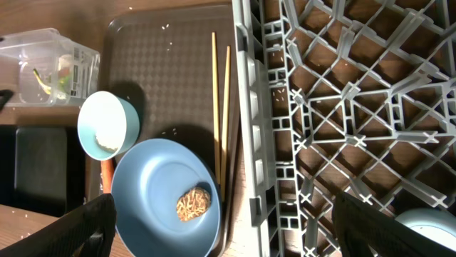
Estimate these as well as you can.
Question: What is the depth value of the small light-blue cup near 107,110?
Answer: about 42.8 cm

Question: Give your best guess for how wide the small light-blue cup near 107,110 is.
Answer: about 11.9 cm

